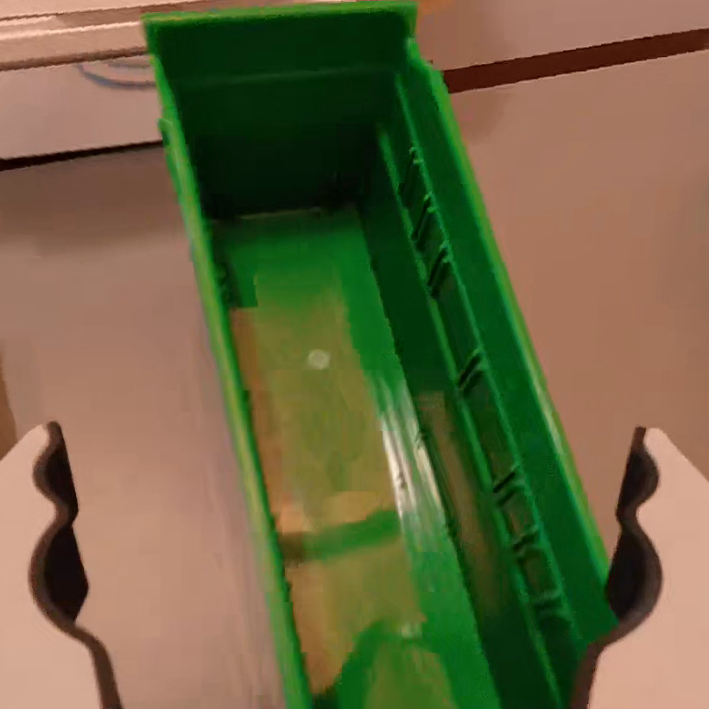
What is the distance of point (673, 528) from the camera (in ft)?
0.320

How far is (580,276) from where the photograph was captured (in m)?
0.441

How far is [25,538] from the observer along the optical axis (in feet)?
0.309

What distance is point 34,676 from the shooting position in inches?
2.80

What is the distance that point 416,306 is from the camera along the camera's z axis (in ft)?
1.041

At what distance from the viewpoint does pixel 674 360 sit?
16.47 inches

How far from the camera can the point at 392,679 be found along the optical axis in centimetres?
27.4

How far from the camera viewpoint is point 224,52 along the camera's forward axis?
0.969 ft

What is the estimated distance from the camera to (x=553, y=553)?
0.225m

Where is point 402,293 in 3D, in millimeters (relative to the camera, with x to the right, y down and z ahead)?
(23, -24, 333)
